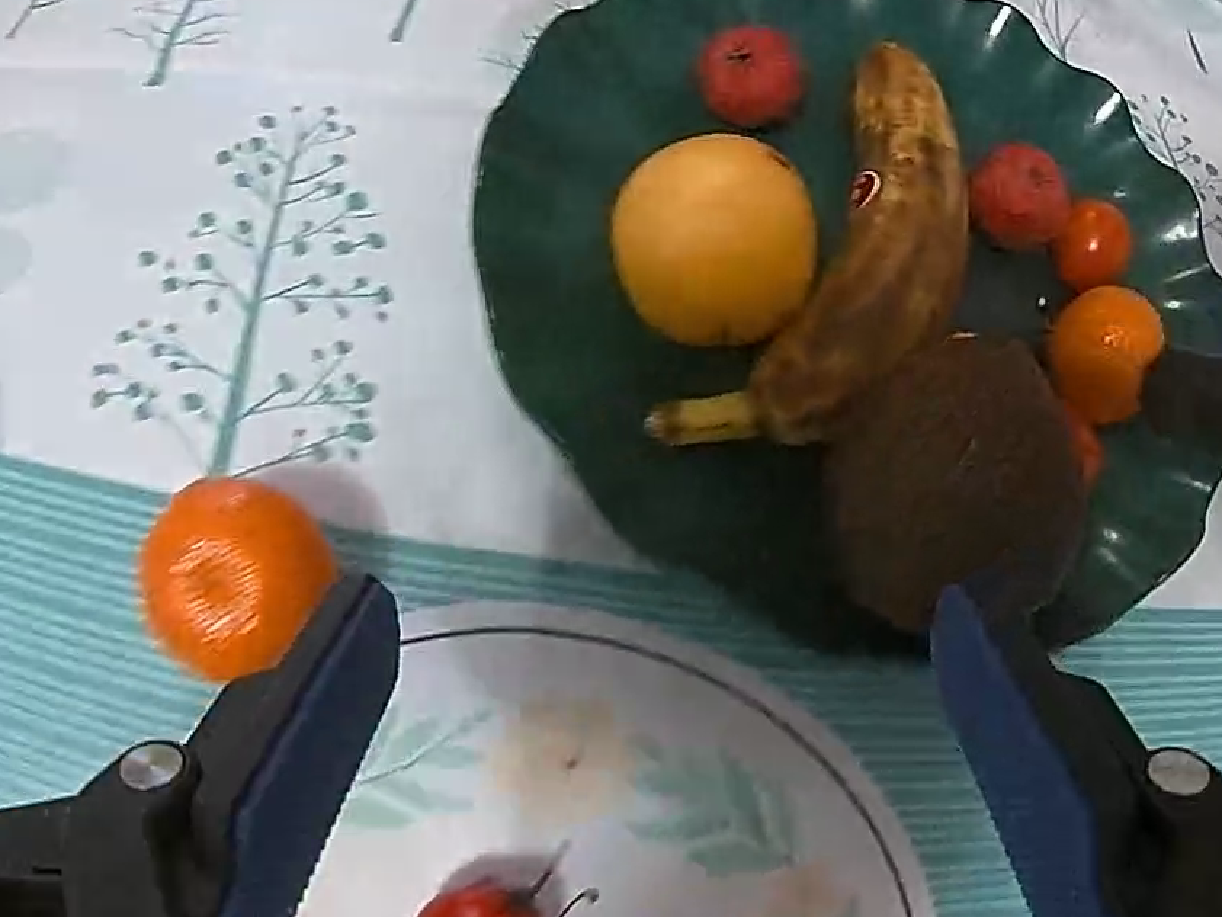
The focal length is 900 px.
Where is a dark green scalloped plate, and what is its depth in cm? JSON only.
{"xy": [560, 275], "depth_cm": 22.9}
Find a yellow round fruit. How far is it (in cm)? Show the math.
Pixel: (711, 240)
Opposite edges: (713, 134), (713, 348)
Size in the image = 348 - 134 = 214 px
Real size ≈ 5.2 cm
Depth = focal length * real size / size in the image = 900 * 5.2 / 214 = 21.9 cm
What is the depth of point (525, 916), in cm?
16.2
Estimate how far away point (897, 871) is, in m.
0.191
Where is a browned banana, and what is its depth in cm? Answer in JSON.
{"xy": [884, 244], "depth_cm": 22.2}
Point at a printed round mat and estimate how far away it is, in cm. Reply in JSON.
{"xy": [733, 826], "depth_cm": 19.2}
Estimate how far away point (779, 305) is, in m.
0.214
